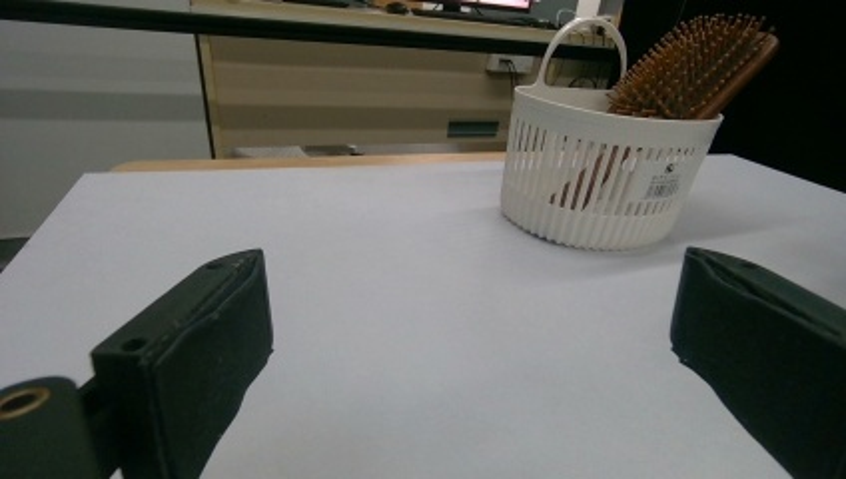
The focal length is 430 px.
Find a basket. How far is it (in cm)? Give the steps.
Pixel: (601, 166)
Edge pixels: (514, 102), (691, 184)
Size in pixels = sqrt((691 - 514)^2 + (184 - 102)^2) = 195 px
True size: about 14.3 cm
Depth = focal length * true size / size in pixels = 430 * 14.3 / 195 = 31.5 cm
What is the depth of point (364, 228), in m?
0.325
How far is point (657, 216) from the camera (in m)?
0.317
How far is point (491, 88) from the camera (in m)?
1.591
